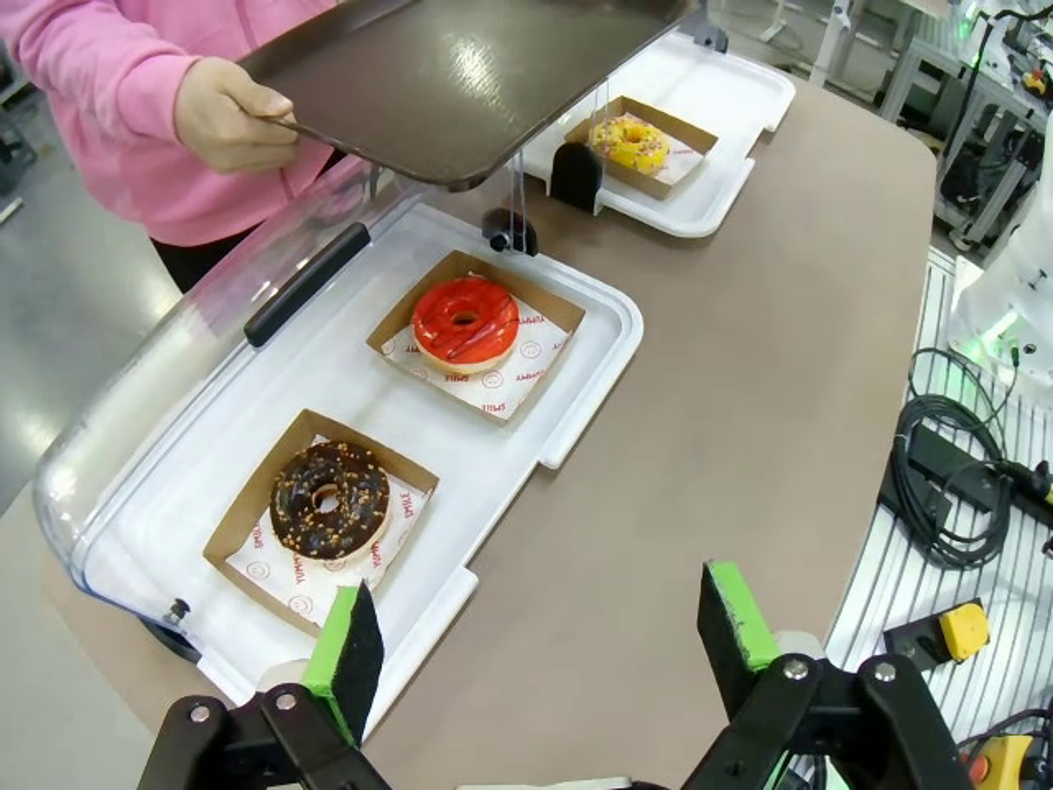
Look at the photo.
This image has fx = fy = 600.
Sweeping a ruler's edge top-to-bottom across the picture, which object does it meet first, the chocolate donut near (341, 473) or the red-glazed donut near (466, 320)? -> the red-glazed donut
Using screen coordinates where y increases downward, is the dy needed to move a cursor from the red-glazed donut near (466, 320) to the chocolate donut near (341, 473) positive or negative? -> positive
